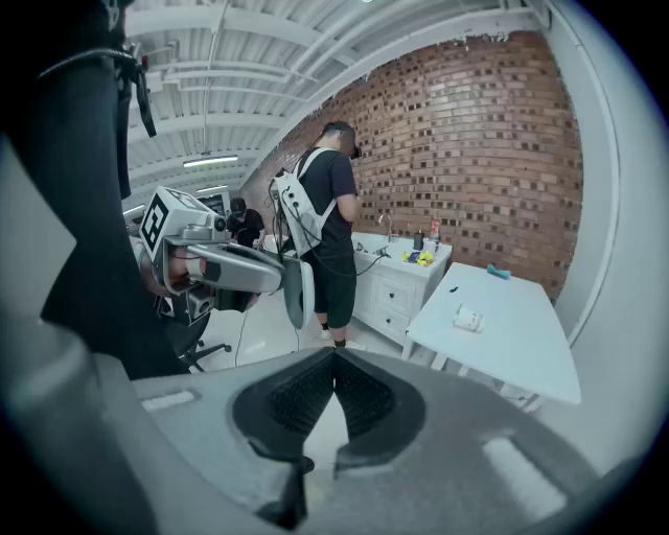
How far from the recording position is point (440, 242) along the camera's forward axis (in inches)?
42.10

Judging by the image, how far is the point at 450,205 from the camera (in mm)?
933

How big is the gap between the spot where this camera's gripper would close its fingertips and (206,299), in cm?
16.3

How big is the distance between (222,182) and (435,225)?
19.675 feet

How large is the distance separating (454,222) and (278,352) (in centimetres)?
172.7

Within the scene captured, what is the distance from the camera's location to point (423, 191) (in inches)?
41.16

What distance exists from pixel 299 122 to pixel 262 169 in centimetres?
196.5

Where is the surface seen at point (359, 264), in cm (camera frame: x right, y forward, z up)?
(17.2, 115.4, 2.1)

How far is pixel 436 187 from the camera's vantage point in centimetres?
96.3

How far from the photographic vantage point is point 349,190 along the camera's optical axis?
670 mm

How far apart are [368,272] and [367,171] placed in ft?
3.225

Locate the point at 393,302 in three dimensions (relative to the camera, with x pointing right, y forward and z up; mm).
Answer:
(387, 1009, -233)

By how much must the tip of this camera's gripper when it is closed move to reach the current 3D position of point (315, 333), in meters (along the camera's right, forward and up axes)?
(-0.187, 1.317, -0.573)

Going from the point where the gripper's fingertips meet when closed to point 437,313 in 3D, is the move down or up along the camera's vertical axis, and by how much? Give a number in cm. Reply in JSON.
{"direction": "down", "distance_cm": 11.4}

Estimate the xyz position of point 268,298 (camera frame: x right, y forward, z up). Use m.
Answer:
(-0.931, 2.059, -0.422)

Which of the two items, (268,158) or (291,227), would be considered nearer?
(291,227)

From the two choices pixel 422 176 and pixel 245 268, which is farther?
pixel 422 176

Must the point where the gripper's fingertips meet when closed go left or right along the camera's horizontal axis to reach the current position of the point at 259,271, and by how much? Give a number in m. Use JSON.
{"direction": "left", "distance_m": 0.066}

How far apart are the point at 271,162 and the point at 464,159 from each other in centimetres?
342.5

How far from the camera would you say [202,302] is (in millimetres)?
156

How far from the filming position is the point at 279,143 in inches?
94.75

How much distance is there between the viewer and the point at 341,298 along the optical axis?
0.927 metres

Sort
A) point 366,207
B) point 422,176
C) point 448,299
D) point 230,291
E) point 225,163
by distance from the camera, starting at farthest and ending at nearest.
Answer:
point 225,163 → point 366,207 → point 422,176 → point 448,299 → point 230,291

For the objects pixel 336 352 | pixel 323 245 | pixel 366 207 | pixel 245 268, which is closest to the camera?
pixel 336 352

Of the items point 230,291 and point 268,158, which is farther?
point 268,158

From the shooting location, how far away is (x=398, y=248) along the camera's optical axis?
1282mm

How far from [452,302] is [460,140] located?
3.490 ft
